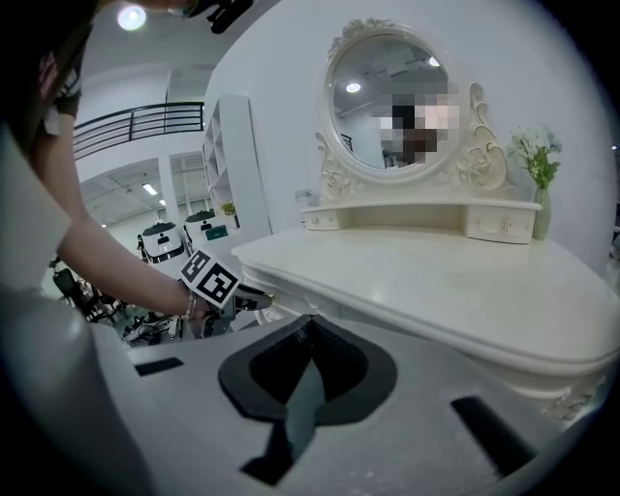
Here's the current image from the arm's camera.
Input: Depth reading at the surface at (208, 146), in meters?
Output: About 1.255 m.
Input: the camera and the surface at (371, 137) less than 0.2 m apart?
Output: No.
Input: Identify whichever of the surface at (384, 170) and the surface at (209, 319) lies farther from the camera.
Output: The surface at (384, 170).
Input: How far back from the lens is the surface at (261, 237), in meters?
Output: About 1.141 m.
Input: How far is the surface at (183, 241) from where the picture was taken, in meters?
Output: About 1.863 m.
